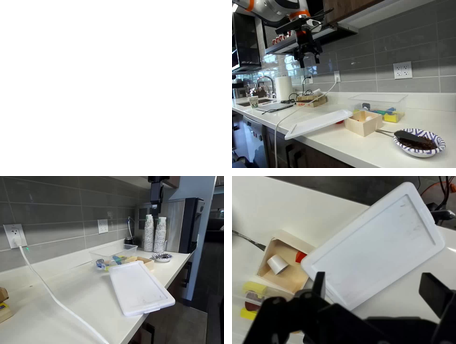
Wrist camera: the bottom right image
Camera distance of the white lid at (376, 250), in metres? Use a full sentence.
The white lid at (376, 250) is at a depth of 0.448 m.
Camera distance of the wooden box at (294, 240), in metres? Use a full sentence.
The wooden box at (294, 240) is at a depth of 0.479 m.
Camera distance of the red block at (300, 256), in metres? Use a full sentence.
The red block at (300, 256) is at a depth of 0.480 m.
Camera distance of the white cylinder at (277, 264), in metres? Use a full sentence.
The white cylinder at (277, 264) is at a depth of 0.477 m.
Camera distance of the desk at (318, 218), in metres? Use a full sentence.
The desk at (318, 218) is at a depth of 0.476 m.
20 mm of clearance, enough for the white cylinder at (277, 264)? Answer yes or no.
no
